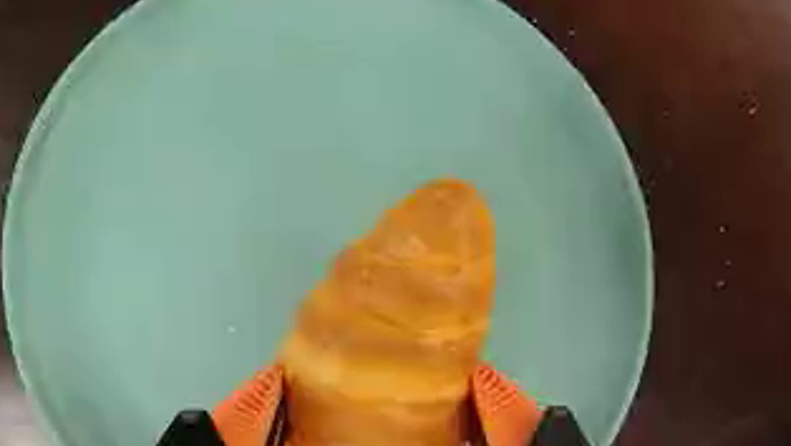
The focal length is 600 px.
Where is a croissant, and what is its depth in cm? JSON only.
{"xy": [381, 351], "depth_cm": 15.9}
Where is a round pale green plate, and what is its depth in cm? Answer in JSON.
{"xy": [240, 124], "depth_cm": 22.9}
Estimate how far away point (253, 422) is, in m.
0.163
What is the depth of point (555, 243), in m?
0.226
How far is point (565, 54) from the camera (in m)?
0.225
